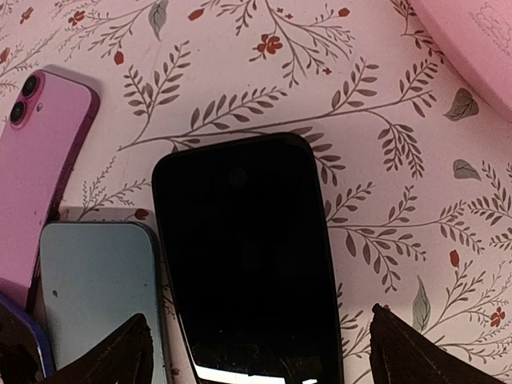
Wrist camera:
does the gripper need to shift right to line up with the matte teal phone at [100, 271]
Nope.
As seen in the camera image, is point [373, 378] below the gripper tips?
Yep.
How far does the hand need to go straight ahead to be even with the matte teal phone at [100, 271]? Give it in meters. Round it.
Approximately 0.02 m.
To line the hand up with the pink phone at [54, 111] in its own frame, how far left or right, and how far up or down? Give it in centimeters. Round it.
12 cm to the left / 8 cm up.
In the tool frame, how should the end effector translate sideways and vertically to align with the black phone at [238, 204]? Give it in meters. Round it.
0.01 m to the left / 0.03 m up.
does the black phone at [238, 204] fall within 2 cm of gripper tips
Nope.
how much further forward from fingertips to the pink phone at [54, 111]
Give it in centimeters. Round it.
Approximately 7 cm.
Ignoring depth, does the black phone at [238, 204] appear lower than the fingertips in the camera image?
Nope.
